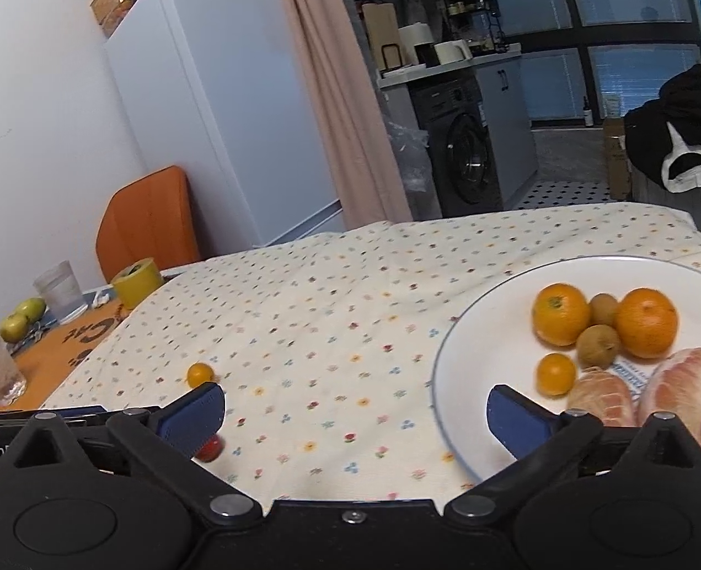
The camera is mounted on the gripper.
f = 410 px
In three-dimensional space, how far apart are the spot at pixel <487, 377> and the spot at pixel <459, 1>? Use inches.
111.2 in

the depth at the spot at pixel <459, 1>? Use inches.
86.3 in

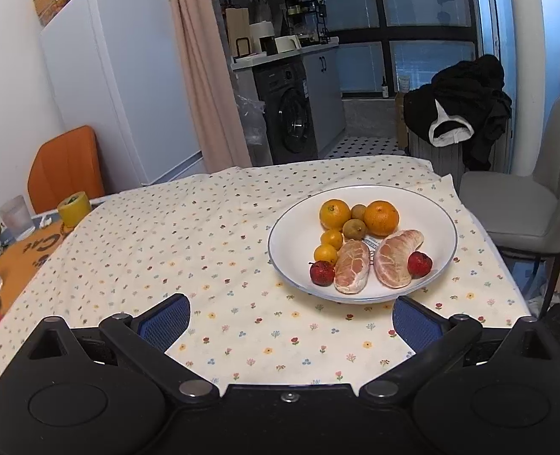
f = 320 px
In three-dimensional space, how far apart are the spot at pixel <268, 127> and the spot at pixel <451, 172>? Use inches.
41.2 in

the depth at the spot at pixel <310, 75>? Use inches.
83.8 in

